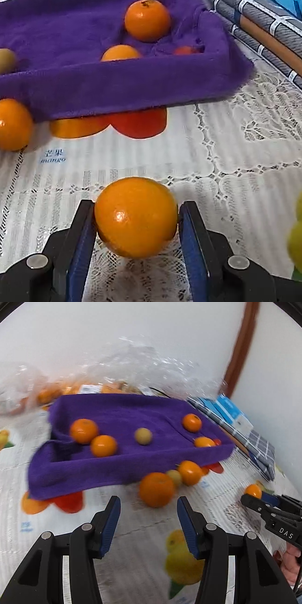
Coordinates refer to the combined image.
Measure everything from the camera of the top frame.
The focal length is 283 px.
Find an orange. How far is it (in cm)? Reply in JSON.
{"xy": [136, 223], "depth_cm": 10.0}
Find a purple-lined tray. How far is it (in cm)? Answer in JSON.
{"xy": [59, 86], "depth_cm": 18.0}
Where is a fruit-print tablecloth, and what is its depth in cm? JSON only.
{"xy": [247, 146], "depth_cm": 16.6}
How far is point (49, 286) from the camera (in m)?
0.071
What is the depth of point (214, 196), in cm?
14.5
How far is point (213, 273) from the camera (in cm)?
7.2
